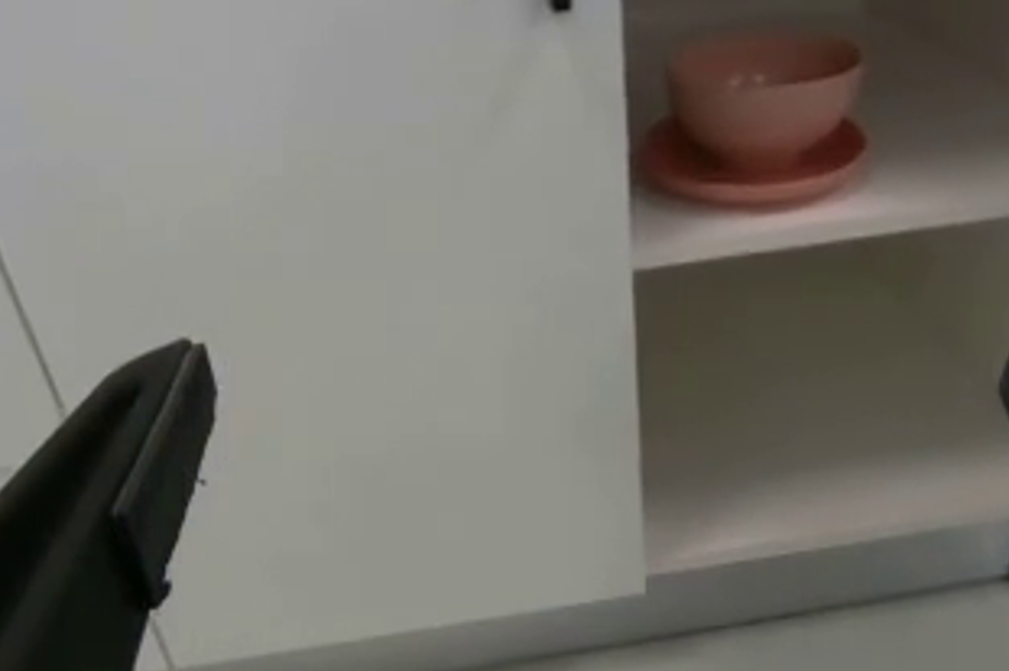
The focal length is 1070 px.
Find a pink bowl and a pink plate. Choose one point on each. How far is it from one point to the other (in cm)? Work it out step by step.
Pink bowl: pixel (741, 98), depth ≈ 76.1 cm
Pink plate: pixel (676, 163), depth ≈ 80.8 cm
Difference across the image ≈ 5.3 cm
Depth difference = 80.8 − 76.1 = 4.7 cm
Total distance = √(difference across the image² + depth difference²) = √(5.3² + 4.7²) = 7.1 cm
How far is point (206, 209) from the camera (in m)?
0.658
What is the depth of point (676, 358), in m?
1.086
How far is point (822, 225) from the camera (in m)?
0.758
